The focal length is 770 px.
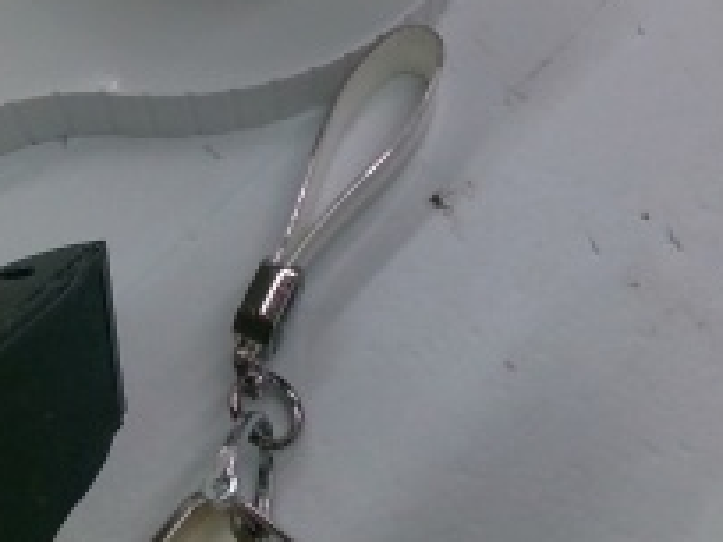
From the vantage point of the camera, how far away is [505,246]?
18.6 centimetres

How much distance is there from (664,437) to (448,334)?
5.2 centimetres

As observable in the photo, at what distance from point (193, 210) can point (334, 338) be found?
0.154 ft

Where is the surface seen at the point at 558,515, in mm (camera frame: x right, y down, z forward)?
(41, 50, 160)

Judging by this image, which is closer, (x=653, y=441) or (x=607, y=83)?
(x=653, y=441)

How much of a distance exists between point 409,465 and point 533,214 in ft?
0.228

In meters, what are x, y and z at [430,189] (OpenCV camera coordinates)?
(0.017, -0.021, 0.192)

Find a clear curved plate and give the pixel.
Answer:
[79, 115]

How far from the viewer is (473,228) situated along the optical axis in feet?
0.616

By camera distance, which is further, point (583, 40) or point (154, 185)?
point (583, 40)

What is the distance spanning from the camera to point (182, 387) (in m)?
0.168

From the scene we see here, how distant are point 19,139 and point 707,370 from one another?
17.2 cm

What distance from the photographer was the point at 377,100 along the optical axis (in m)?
0.202

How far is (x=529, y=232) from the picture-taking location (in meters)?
0.188

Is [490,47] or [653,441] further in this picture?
[490,47]

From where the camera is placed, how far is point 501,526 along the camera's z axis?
15.8cm

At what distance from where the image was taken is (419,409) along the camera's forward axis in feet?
0.551

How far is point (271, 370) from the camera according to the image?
16.6cm
